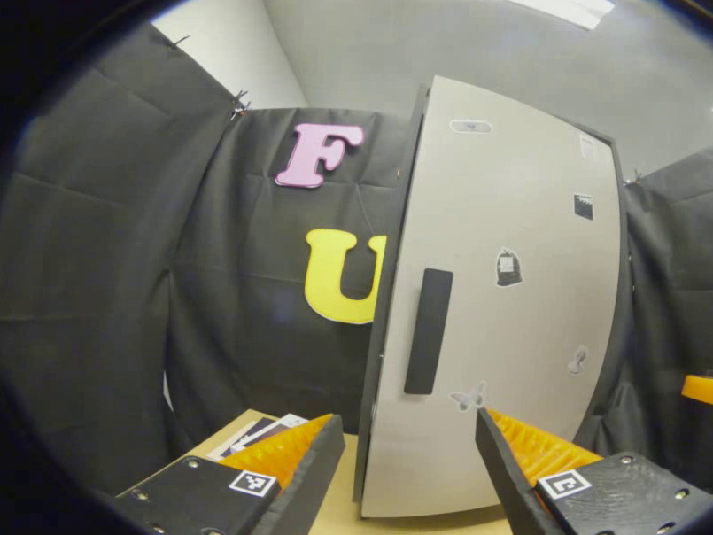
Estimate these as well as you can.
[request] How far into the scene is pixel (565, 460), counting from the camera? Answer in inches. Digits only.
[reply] 2.1
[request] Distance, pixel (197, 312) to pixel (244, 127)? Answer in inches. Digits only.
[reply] 29.4
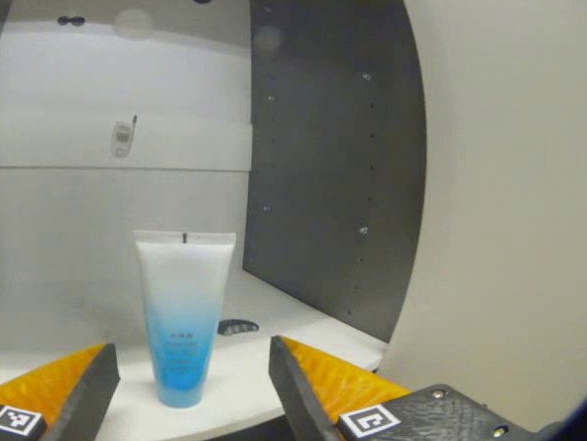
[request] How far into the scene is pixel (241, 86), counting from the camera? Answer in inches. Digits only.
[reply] 17.6
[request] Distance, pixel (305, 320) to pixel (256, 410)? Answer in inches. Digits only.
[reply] 6.5
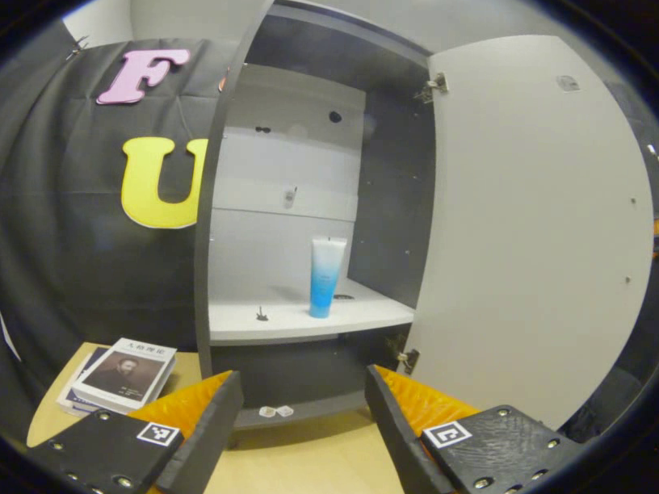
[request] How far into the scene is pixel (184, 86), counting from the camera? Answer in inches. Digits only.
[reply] 26.1
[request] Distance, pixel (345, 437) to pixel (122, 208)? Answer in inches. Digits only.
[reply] 37.3
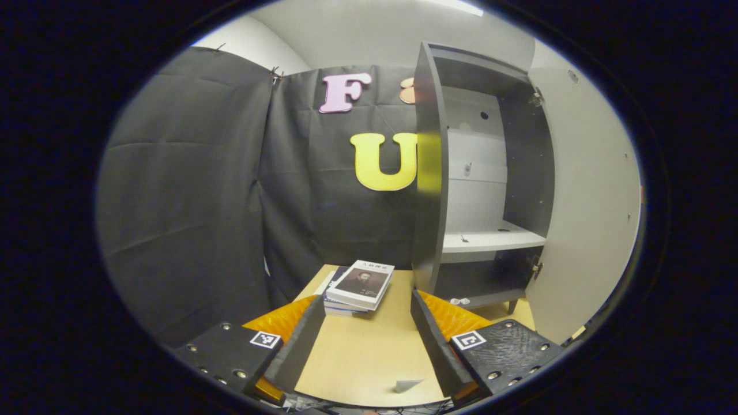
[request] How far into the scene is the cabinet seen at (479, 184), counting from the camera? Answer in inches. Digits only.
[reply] 11.0
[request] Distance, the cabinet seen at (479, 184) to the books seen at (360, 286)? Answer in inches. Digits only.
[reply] 11.0
